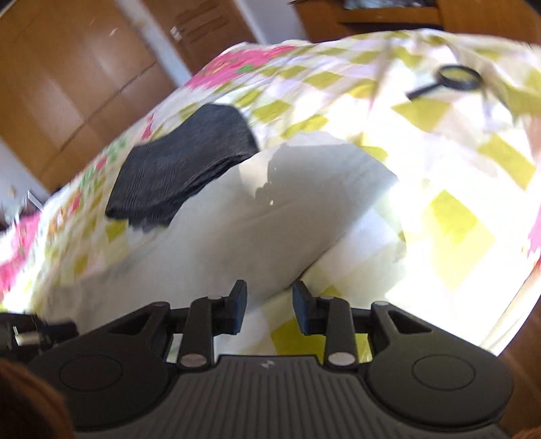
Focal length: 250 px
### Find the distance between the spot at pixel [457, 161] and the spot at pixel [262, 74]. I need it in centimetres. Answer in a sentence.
The distance from the spot at pixel [457, 161] to the spot at pixel [262, 74] is 51.2 cm.

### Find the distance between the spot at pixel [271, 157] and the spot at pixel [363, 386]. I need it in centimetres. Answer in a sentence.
The distance from the spot at pixel [271, 157] to the spot at pixel [363, 386] is 21.5 cm.

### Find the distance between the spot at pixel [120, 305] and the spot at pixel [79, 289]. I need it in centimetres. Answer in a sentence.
The distance from the spot at pixel [120, 305] to the spot at pixel [79, 289] is 16.6 cm.

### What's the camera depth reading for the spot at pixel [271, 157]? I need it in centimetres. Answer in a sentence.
Relative to the camera, the spot at pixel [271, 157] sits at a depth of 23.3 cm.

